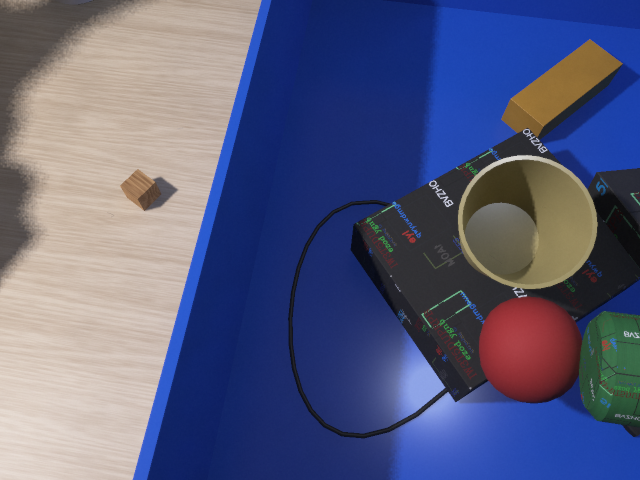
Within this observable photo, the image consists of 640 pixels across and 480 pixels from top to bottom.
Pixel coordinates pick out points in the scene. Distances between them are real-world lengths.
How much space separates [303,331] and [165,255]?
14.8 centimetres

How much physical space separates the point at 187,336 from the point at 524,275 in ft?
0.82

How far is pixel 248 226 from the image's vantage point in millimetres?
479

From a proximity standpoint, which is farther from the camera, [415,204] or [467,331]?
[415,204]

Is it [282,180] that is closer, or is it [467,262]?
[467,262]

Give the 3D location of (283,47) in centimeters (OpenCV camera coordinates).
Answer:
(-3.3, -17.3, 52.5)

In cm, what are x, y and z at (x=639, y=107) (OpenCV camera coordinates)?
(33.1, -13.7, 60.7)

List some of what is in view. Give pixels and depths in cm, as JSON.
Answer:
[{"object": "cup", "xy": [527, 222], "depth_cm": 46.5}]

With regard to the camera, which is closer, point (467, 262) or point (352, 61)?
point (467, 262)

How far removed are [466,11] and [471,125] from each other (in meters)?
0.16

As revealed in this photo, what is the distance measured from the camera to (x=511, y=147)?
1.695ft

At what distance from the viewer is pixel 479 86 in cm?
61.8

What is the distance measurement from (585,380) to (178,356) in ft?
0.81

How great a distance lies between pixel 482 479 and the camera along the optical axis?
45.7 centimetres

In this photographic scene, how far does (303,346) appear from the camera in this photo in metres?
0.50

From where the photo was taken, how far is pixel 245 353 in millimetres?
499

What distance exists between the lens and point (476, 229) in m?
0.47

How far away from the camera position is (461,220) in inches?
15.56
